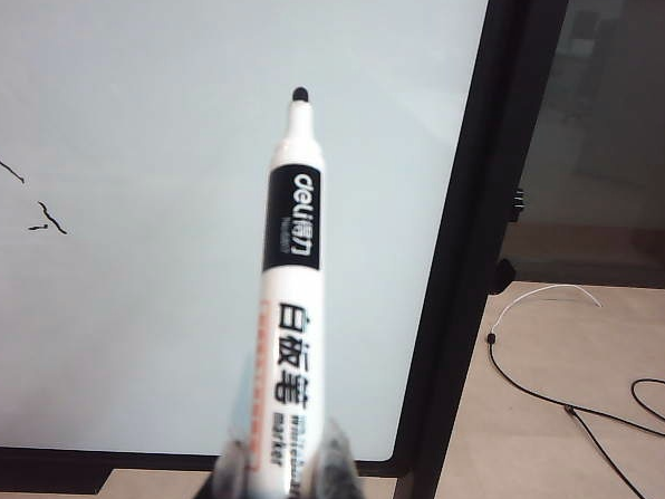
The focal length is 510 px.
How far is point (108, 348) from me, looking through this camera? 35.1 centimetres
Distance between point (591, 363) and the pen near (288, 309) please 196.1 centimetres
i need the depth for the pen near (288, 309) 9.8 centimetres
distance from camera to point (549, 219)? 215.4 centimetres
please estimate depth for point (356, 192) 30.9 centimetres
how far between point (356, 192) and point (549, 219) 205.6 centimetres
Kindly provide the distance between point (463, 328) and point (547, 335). 175.8 centimetres
